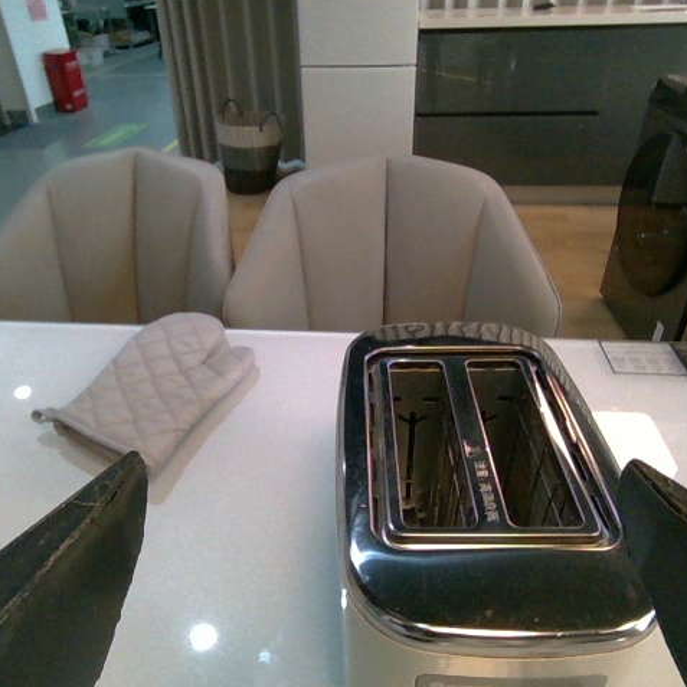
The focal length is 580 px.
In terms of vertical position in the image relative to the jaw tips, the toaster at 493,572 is further down.
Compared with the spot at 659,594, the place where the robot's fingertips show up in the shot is higher.
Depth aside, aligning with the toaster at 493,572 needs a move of 0.06 meters to the right and 0.15 meters down.
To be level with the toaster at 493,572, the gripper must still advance 0.10 meters.
